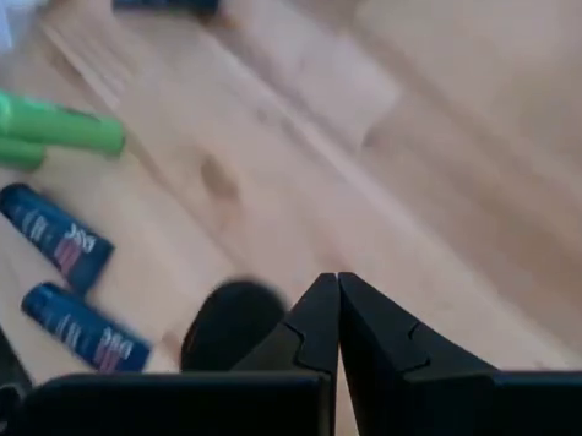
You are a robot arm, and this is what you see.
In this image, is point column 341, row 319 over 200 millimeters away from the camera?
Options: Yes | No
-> No
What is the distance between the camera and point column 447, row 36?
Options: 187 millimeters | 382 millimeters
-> 187 millimeters
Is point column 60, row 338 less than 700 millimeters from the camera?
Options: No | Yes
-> Yes
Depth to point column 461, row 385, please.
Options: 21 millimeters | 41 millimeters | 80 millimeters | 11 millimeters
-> 41 millimeters
